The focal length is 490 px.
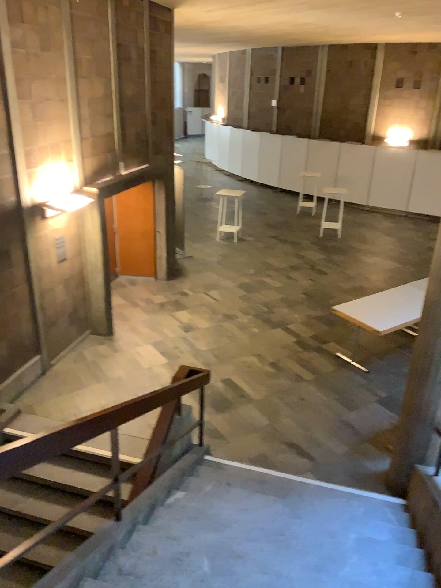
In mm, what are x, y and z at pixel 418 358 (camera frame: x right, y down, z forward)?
(1730, 617, 4234)

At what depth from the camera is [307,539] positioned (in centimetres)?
335

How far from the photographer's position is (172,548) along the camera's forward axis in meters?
2.90

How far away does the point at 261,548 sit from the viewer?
3082mm

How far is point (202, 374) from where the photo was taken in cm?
418

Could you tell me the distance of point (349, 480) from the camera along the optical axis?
4.83 meters

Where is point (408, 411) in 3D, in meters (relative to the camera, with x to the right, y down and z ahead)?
(1.69, 1.10, 4.34)

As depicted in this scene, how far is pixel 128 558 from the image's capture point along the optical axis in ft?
8.96

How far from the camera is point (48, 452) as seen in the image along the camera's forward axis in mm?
2135

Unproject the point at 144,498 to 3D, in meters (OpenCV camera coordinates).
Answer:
(-0.54, 1.52, 3.50)

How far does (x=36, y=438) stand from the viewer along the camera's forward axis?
208cm

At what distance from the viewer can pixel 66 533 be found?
111 inches

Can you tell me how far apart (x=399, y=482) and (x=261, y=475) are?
4.18 feet

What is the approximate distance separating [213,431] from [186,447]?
448mm

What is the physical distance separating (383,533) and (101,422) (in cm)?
238
